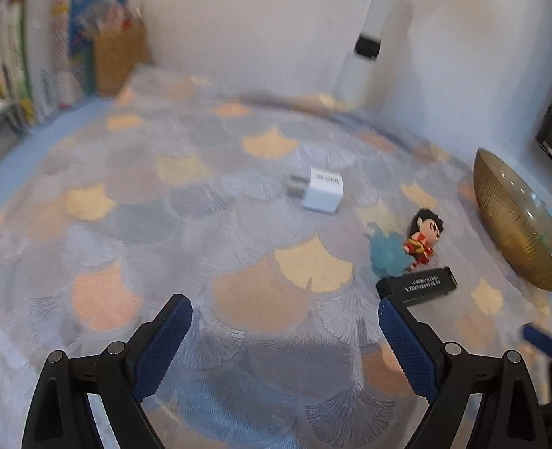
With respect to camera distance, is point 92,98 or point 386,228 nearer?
point 386,228

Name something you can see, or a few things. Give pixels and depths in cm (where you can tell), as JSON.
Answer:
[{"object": "white lamp post", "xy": [370, 33], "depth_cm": 22.2}, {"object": "black rectangular bar", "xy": [418, 286], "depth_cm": 15.5}, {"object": "brown pen holder", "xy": [120, 59], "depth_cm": 26.1}, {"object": "gold ribbed bowl", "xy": [520, 230]}, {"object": "small red-clothed figurine", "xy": [423, 241], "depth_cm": 17.8}, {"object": "white charger cube", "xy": [323, 194], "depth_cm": 18.9}]

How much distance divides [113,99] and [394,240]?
431 mm

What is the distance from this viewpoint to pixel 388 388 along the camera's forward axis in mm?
113

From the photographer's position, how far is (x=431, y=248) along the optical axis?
18.7 cm

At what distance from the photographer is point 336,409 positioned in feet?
0.338

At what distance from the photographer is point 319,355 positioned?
12.4 centimetres

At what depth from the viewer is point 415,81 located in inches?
12.13

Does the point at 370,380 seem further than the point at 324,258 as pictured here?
No

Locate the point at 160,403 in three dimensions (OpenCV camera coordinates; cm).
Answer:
(-5.9, 8.9, 8.9)

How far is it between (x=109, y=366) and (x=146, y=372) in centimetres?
1.3

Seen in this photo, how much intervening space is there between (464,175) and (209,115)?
1.355 feet

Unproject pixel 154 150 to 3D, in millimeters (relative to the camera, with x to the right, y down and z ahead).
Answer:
(-122, -74, 218)

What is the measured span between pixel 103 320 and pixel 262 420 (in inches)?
4.05

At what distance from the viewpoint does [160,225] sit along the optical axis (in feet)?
0.532

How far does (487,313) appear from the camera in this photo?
16.0 centimetres

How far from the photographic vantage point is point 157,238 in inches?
6.08

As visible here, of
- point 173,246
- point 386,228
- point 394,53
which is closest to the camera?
point 173,246
